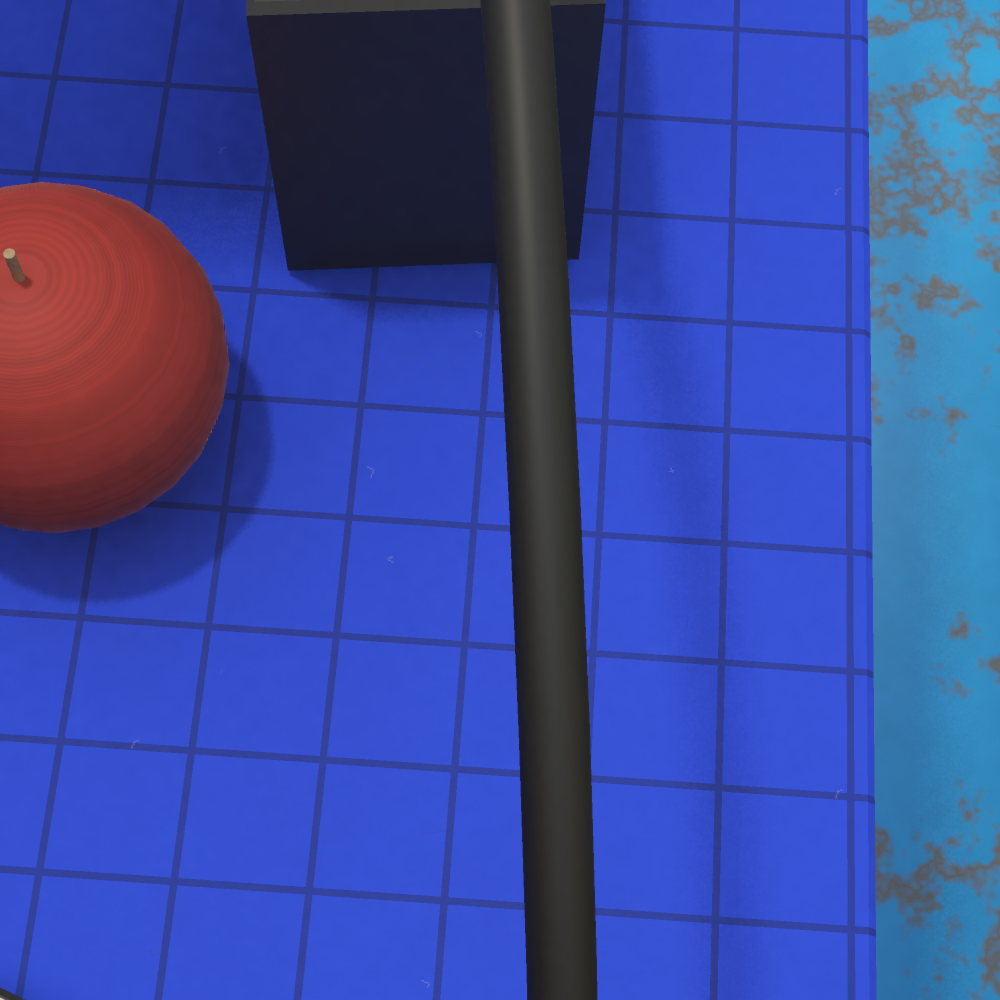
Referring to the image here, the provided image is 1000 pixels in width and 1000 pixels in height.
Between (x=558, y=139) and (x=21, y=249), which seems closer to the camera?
(x=558, y=139)

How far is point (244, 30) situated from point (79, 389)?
0.530 feet

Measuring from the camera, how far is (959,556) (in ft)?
4.100

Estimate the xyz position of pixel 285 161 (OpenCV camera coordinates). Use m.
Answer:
(-0.051, -0.080, 0.464)

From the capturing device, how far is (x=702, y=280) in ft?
1.684

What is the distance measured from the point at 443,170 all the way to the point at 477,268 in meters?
0.047

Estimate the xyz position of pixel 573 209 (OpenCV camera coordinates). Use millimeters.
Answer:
(18, -73, 490)

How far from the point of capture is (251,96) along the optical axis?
534 mm

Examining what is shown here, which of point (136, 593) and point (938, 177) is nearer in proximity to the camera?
point (136, 593)

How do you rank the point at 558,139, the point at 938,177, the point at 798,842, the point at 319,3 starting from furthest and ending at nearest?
the point at 938,177, the point at 798,842, the point at 319,3, the point at 558,139

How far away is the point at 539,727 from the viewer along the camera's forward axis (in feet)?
0.820

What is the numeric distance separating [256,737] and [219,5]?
0.212 m

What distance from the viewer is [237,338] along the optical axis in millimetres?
504

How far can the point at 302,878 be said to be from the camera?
449 mm

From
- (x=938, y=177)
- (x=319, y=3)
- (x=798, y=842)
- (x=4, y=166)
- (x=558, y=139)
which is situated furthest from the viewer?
(x=938, y=177)

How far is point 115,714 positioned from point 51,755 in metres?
0.017

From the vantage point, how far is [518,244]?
251mm

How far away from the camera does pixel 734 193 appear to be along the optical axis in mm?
524

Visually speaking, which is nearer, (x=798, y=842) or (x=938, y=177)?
(x=798, y=842)

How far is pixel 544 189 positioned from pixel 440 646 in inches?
9.16

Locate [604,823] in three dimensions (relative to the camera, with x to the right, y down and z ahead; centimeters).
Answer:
(2.4, 7.5, 45.5)

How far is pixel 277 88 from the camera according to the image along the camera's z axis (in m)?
0.437

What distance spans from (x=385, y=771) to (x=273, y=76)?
16.1cm
